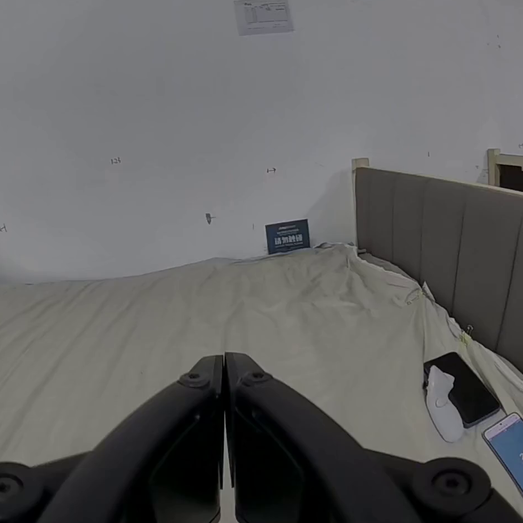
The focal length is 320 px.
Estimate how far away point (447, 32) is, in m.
1.105
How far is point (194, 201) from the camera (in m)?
1.255
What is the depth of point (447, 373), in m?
0.428
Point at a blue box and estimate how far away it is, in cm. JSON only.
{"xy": [287, 235], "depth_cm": 129.3}
